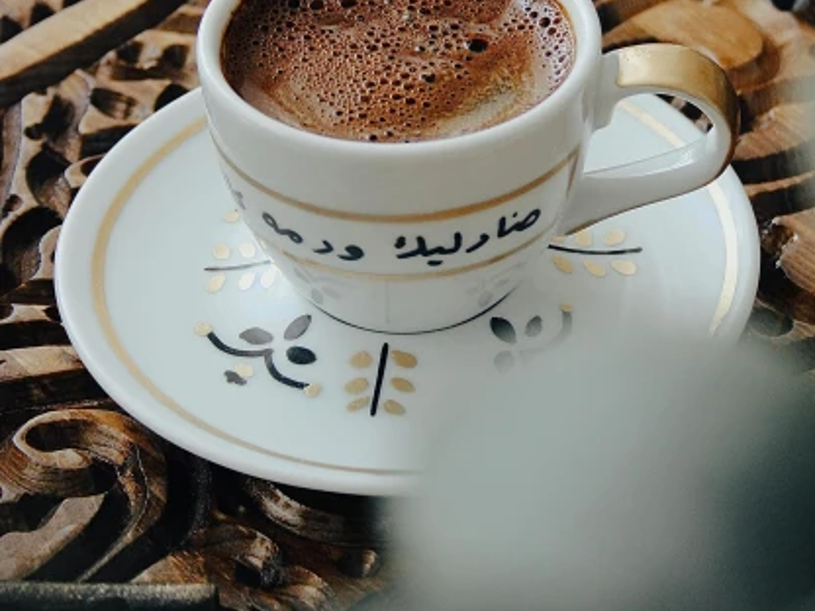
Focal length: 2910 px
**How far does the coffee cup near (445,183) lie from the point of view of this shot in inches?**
18.9 inches

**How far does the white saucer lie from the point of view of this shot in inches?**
20.0 inches

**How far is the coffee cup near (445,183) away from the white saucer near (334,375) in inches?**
1.9 inches

